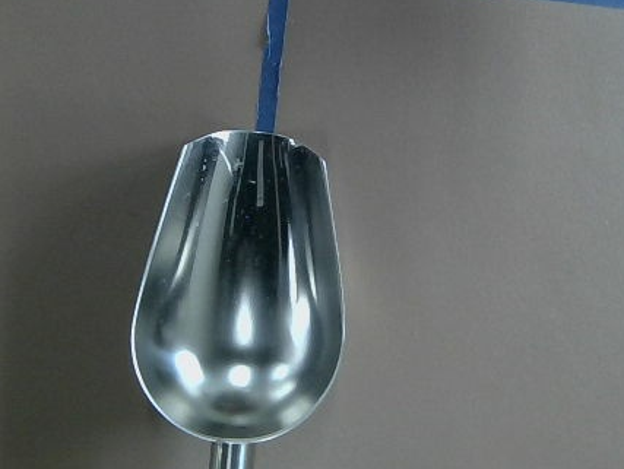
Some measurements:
- distance from camera to point (209, 51), in cm?
- ~34.3 cm
- I'm checking: point (602, 425) further than 20 cm from the camera?
- yes
- Let me know the depth of point (184, 97). [cm]
- ~34.4 cm
- What's the as-the-crow-flies distance from point (209, 51) to point (352, 427), in cm?
- ~20.9 cm
- Need depth of point (352, 427) from the camera. [cm]
- ~36.0 cm
- What's the range from the camera to point (570, 13), in cm?
- ~34.8 cm
